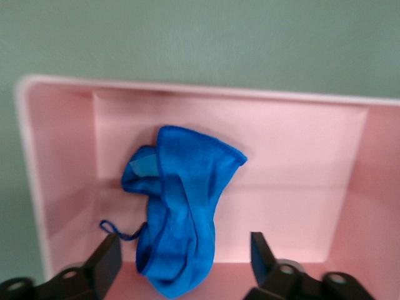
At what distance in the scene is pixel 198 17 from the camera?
0.230m

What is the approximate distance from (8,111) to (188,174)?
0.196 metres

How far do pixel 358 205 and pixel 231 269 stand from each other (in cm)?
17.2

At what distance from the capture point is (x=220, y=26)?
23.3 centimetres

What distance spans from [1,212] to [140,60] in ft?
0.791

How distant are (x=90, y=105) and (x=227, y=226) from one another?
0.688 feet

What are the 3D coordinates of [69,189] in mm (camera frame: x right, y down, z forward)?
(-118, 35, 215)

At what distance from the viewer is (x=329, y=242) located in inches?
12.59

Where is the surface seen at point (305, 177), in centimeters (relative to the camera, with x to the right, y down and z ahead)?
(12.5, 3.2, 28.9)

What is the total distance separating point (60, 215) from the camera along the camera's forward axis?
0.203 m

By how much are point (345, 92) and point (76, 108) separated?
0.274 metres

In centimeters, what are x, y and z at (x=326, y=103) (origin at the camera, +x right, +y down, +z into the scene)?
(13.6, -5.2, 26.2)

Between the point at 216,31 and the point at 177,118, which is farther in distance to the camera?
the point at 177,118

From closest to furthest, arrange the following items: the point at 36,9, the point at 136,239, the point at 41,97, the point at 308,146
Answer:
the point at 41,97 → the point at 36,9 → the point at 308,146 → the point at 136,239

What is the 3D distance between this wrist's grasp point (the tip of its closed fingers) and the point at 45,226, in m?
0.110

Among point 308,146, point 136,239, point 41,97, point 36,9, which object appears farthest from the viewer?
point 136,239

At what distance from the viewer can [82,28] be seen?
22.6 centimetres

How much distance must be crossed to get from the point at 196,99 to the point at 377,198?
217 millimetres

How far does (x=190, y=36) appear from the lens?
0.768 ft

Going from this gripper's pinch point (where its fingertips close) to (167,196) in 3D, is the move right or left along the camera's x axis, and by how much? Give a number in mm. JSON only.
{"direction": "left", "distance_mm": 25}

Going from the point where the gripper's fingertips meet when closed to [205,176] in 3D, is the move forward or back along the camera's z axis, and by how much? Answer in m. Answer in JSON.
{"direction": "forward", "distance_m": 0.090}

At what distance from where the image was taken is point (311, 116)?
0.872 ft

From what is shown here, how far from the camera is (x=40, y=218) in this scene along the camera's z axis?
179 millimetres

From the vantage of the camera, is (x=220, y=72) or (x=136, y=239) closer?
(x=220, y=72)

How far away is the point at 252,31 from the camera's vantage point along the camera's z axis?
9.31 inches

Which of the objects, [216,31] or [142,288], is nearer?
[216,31]

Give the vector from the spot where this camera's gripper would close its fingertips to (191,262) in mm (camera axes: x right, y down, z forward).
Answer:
(0, 63, 102)
